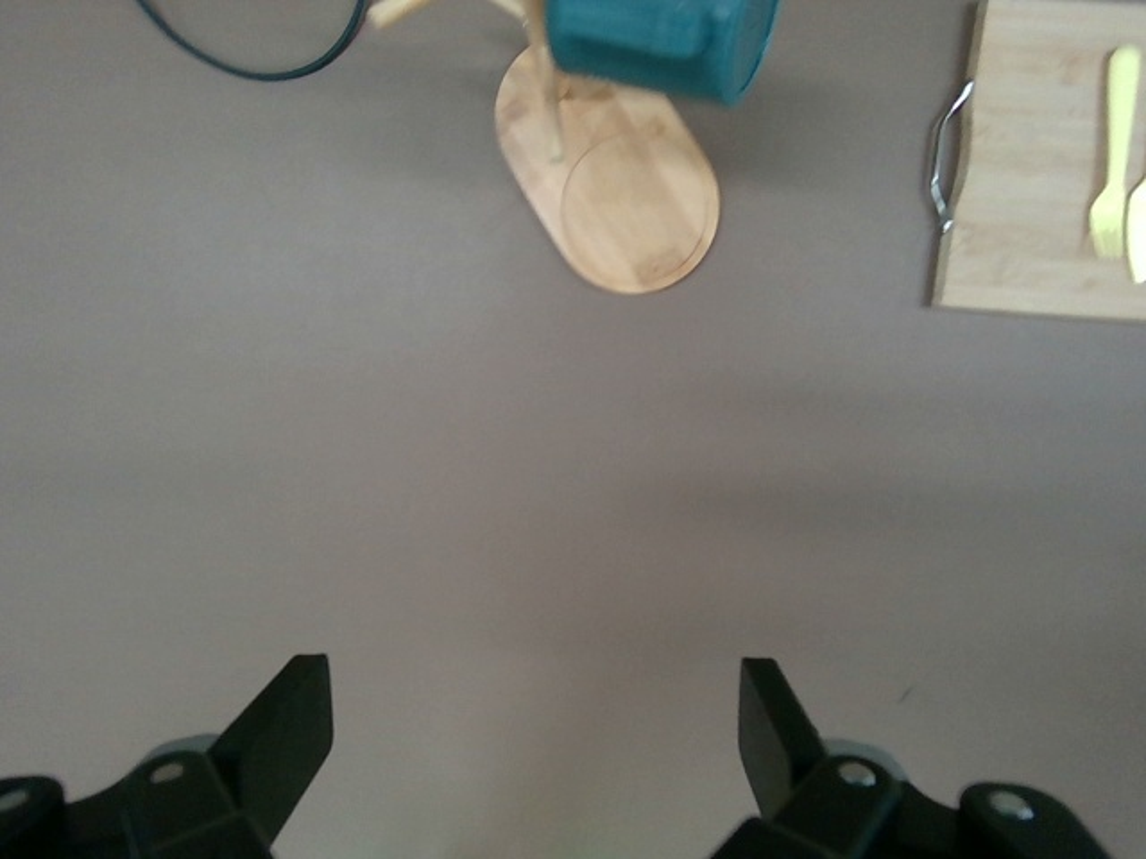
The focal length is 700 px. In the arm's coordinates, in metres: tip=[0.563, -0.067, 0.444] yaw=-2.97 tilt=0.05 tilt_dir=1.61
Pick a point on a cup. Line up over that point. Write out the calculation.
Cup: pixel (654, 47)
Where the gripper would land: (570, 439)
Offset right in the picture ~ 0.050 m
Offset up in the picture ~ 0.225 m
Picture right, in the arm's axes = (cos(yaw), sin(yaw)) = (cos(-2.97), sin(-2.97)) = (-0.985, -0.171)
Picture up, in the arm's axes = (-sin(yaw), cos(yaw)) = (0.171, -0.985)
Move = offset right * picture right + offset up * picture up = 0.050 * (-0.985, -0.171) + 0.225 * (0.171, -0.985) = (-0.011, -0.230) m
Target = tip + move = (0.563, -0.067) + (-0.011, -0.230) = (0.552, -0.297) m
Length of the move = sqrt((-0.011)**2 + (-0.230)**2) = 0.230 m
Lined up already (within 0.02 m)? 0.230 >= 0.02, so no
